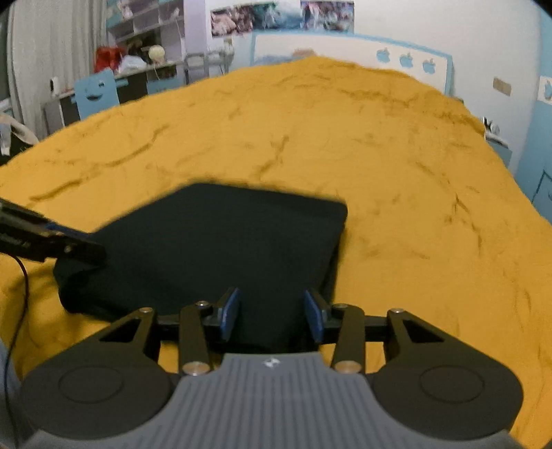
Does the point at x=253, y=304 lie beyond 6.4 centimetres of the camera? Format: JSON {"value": true}
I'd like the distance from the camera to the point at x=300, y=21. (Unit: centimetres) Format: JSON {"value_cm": 142.4}
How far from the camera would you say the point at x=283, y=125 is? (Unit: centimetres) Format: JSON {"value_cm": 63.5}
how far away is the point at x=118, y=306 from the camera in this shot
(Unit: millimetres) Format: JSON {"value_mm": 147}
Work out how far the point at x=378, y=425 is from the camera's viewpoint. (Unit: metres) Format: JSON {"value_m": 0.037}
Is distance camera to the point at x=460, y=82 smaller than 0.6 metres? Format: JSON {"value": false}
